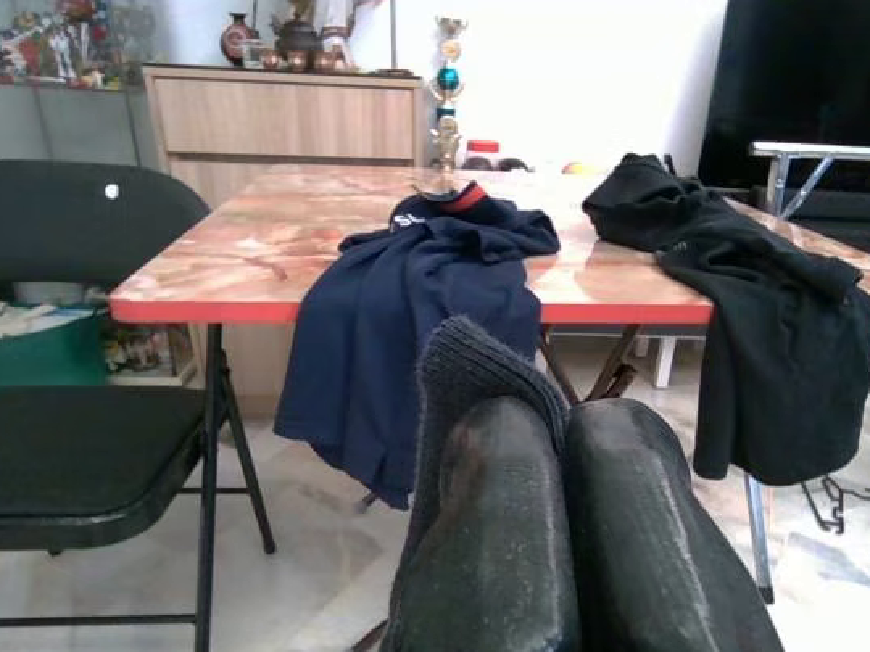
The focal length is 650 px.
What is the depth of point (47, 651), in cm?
103.2
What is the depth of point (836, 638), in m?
1.185
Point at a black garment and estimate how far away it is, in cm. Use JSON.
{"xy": [791, 332], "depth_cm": 60.0}
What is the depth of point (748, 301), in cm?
61.5
